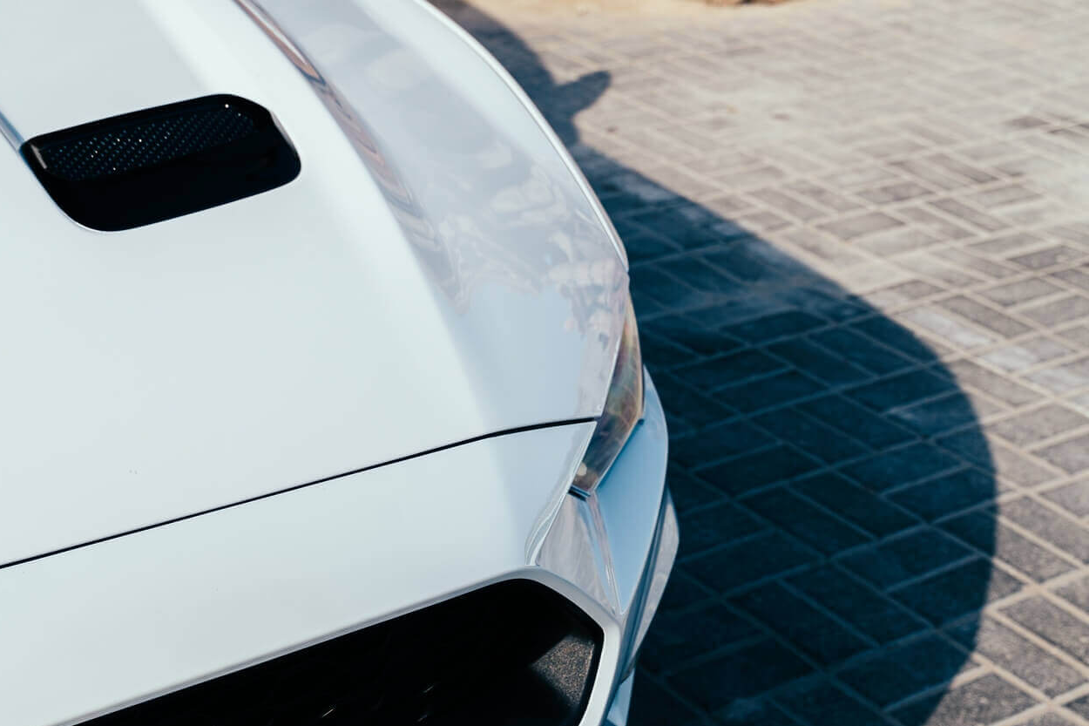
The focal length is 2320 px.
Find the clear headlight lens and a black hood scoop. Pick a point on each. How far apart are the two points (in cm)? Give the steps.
Clear headlight lens: at (615, 407), depth ≈ 197.3 cm
Black hood scoop: at (162, 161), depth ≈ 186.3 cm
Offset across the image ≈ 42.1 cm
Depth offset = 197.3 - 186.3 = 11.0 cm
Straight-line distance = sqrt(offset across the image^2 + depth offset^2) = sqrt(42.1^2 + 11.0^2) = 43.5 cm
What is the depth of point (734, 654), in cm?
280.0
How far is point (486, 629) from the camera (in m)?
1.82
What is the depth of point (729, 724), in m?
2.68
